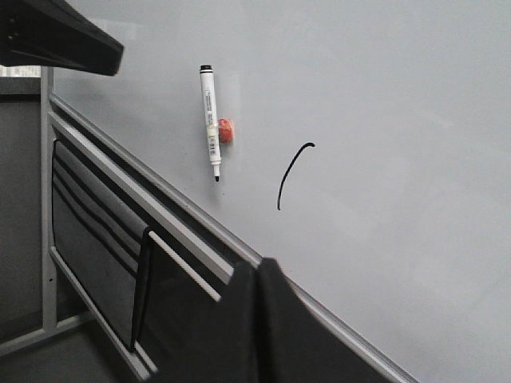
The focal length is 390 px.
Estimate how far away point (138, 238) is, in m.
0.66
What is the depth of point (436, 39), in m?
0.29
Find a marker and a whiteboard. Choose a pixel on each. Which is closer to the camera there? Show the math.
Marker: at (206, 72), depth ≈ 44.0 cm
Whiteboard: at (391, 227), depth ≈ 33.7 cm
Depths: 33.7 < 44.0
Answer: whiteboard
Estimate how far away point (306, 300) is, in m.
0.42
